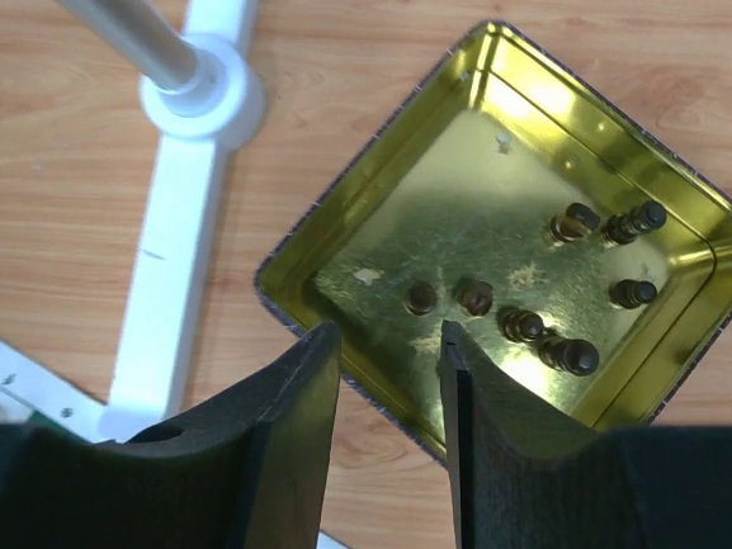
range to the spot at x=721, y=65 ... 28.4 cm
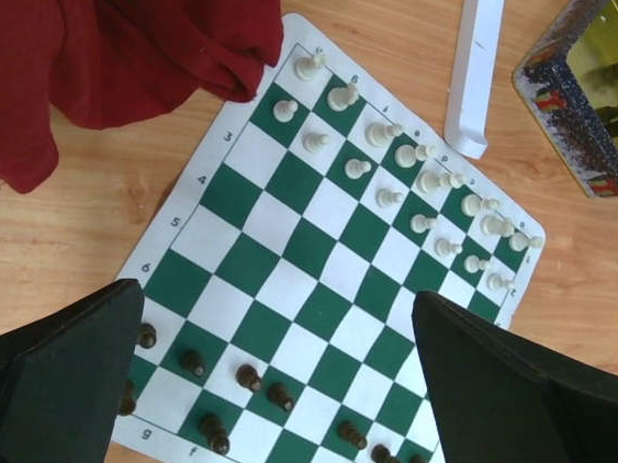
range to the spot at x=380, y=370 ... 40.1 cm
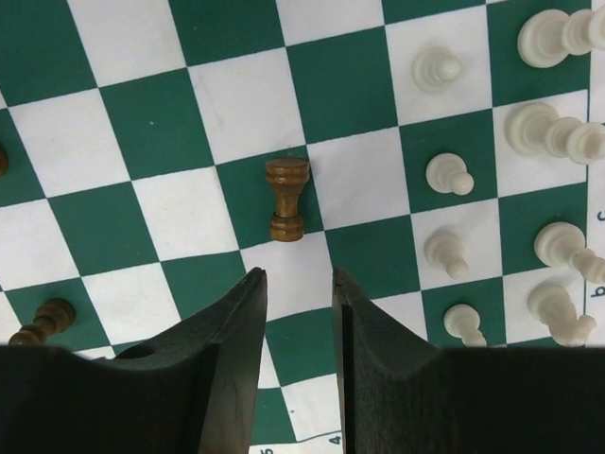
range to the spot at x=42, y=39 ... 15.0 cm
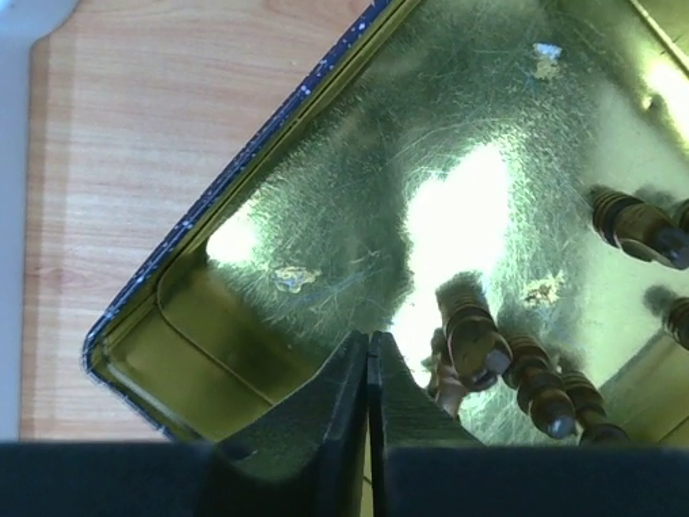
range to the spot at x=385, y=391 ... 9.9 cm
